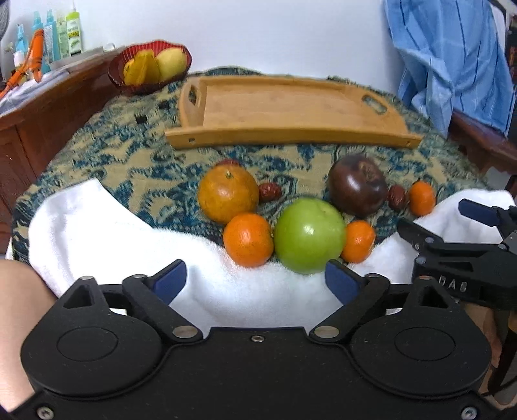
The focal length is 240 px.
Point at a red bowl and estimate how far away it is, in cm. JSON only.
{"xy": [146, 89], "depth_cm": 47.2}
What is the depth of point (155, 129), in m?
0.327
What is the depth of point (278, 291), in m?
0.173
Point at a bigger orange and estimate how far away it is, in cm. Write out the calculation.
Pixel: (227, 192)
Edge pixels: (199, 204), (254, 179)
Size in the image = sqrt((254 - 199)^2 + (204 - 179)^2) = 60 px
Real size: about 5.3 cm
Depth = focal length * real size / size in the image = 240 * 5.3 / 60 = 21.2 cm
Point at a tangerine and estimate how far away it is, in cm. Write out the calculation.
Pixel: (247, 238)
Edge pixels: (242, 212), (253, 267)
Size in the image = sqrt((253 - 242)^2 + (267 - 212)^2) = 56 px
Real size: about 4.3 cm
Depth = focal length * real size / size in the image = 240 * 4.3 / 56 = 18.4 cm
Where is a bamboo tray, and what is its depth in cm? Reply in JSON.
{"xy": [290, 110], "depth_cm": 37.9}
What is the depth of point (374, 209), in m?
0.222
